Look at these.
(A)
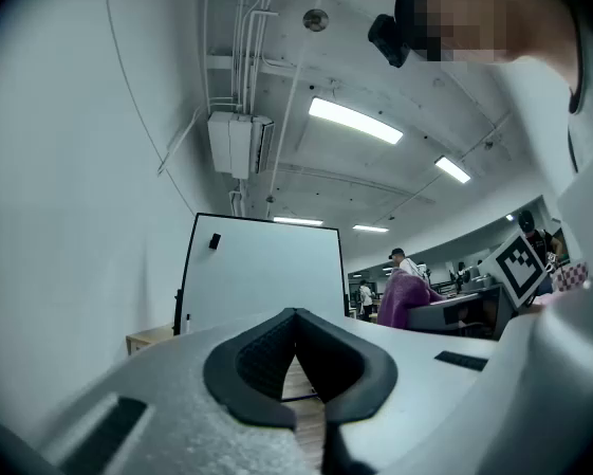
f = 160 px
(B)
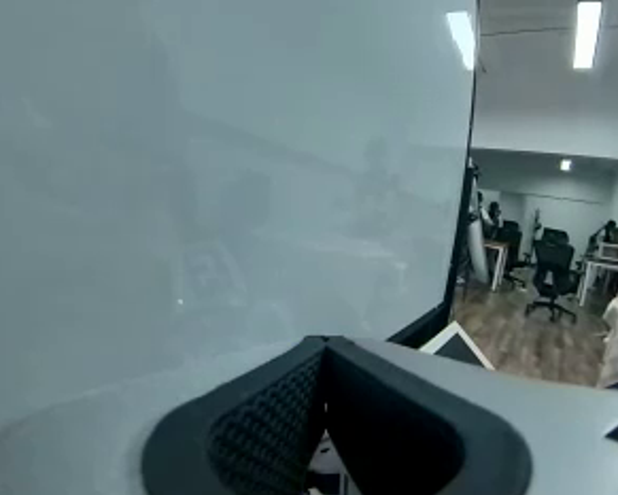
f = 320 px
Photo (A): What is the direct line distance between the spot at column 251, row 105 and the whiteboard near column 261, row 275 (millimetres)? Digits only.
1861
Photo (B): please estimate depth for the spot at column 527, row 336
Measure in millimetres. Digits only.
2843
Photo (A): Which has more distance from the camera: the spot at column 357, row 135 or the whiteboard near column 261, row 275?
spot at column 357, row 135
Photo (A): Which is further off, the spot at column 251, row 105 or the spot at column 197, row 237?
spot at column 251, row 105
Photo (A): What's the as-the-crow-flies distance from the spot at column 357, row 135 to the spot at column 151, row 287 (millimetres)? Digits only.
3238
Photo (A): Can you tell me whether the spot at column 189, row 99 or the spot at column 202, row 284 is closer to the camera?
spot at column 202, row 284
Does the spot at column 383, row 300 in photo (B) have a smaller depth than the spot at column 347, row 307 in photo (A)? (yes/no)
Yes.
